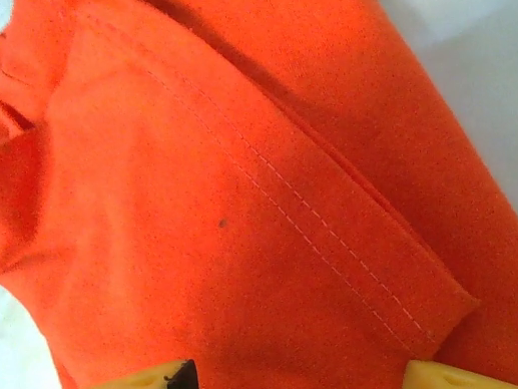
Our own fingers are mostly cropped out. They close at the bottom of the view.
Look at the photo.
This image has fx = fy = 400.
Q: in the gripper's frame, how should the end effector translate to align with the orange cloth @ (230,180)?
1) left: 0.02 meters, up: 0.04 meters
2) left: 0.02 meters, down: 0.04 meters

1

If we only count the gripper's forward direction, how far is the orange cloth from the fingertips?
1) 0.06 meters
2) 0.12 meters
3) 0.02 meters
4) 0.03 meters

4

